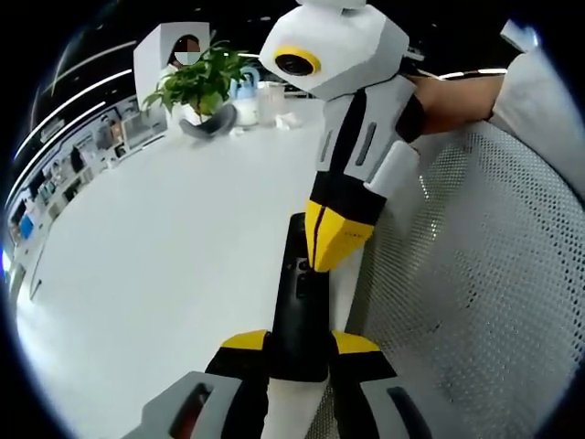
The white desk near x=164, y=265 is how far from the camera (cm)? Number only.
16.4
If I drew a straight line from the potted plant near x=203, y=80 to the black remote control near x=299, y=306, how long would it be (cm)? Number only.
63.1
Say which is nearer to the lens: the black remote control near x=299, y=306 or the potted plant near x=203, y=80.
black remote control
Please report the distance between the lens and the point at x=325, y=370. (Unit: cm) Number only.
10.0
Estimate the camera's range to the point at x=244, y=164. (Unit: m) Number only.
0.318
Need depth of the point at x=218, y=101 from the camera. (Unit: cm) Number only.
44.9
